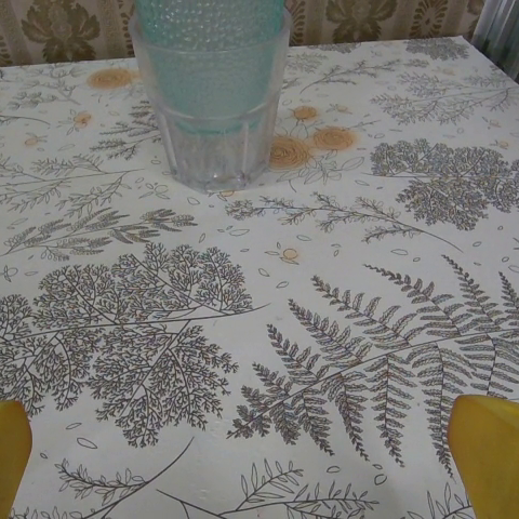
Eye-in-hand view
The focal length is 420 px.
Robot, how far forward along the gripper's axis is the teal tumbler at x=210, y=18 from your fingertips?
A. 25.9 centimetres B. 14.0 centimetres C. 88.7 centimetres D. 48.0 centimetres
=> B. 14.0 centimetres
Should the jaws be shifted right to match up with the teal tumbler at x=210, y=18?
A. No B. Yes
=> A. No
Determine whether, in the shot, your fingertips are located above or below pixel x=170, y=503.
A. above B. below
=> A. above
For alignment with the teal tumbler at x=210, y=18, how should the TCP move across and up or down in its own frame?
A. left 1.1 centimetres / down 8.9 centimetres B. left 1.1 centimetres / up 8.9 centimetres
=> B. left 1.1 centimetres / up 8.9 centimetres
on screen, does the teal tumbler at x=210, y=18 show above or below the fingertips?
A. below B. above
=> B. above
